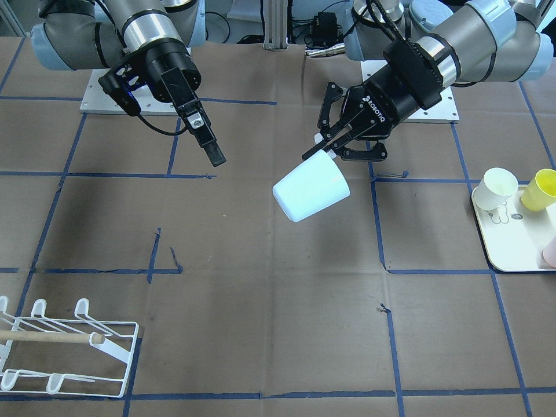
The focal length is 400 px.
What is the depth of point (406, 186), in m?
0.978
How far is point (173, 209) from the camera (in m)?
0.915
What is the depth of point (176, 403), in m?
0.718
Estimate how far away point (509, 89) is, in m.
1.160
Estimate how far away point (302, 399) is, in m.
0.734
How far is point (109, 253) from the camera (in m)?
0.859
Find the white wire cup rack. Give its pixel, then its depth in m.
(79, 355), 0.749 m
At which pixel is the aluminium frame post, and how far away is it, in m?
(275, 12), 1.092 m
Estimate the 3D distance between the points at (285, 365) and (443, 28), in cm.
61.9
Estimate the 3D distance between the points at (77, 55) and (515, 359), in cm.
96.8
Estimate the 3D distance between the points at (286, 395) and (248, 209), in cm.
40.2
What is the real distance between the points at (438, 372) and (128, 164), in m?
0.826
